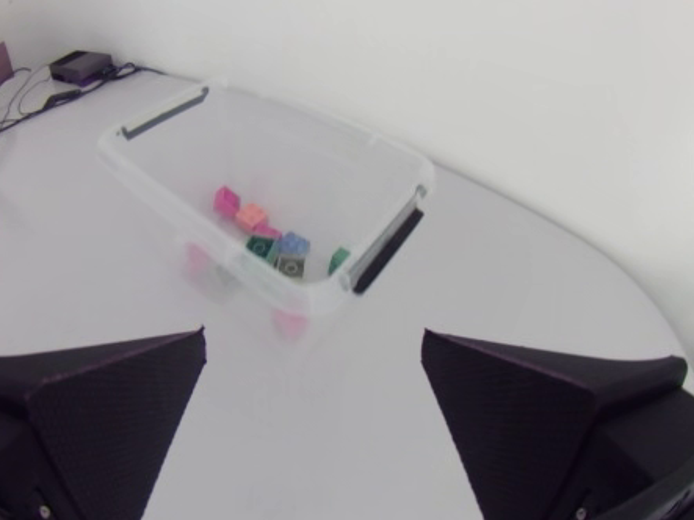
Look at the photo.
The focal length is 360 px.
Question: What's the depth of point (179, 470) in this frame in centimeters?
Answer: 26.5 centimetres

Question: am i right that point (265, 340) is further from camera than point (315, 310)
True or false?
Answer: true

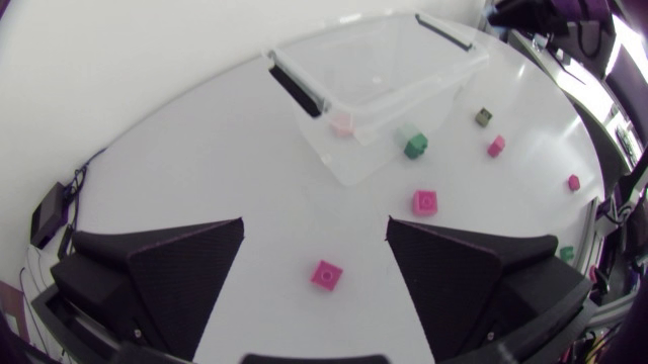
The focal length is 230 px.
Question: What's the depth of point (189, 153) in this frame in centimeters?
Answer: 39.5 centimetres

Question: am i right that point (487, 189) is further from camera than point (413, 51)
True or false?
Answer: false

